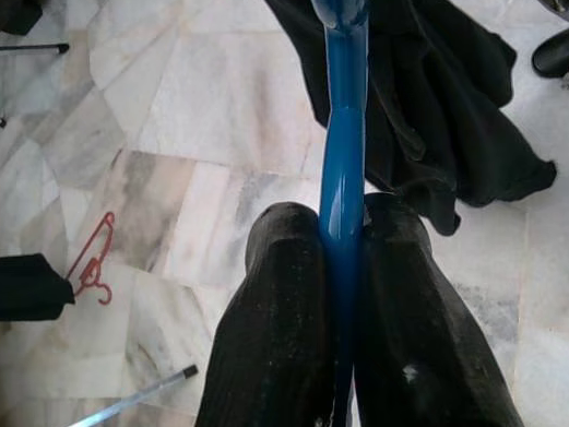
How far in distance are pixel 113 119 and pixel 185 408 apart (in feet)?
2.52

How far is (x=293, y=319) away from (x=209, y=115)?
40.29 inches

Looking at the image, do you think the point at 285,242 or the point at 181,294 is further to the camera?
the point at 181,294

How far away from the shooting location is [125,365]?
1.16 metres

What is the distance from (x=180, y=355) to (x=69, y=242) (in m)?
0.51

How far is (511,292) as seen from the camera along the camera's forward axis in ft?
2.30

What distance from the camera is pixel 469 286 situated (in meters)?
0.74

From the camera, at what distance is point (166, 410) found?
1.07 metres

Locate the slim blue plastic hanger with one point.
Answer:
[342, 97]

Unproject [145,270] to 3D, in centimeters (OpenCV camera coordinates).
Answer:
(-34.8, 14.2, 112.8)

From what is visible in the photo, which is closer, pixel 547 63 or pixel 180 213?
pixel 547 63

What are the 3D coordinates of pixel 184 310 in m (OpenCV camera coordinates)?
(-0.235, 0.228, 1.057)

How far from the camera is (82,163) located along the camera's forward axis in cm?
127.9

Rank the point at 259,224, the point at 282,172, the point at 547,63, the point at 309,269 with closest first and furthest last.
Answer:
the point at 309,269, the point at 259,224, the point at 547,63, the point at 282,172

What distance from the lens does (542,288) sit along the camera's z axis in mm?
678

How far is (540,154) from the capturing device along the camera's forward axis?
0.69 metres

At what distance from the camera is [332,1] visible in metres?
0.08
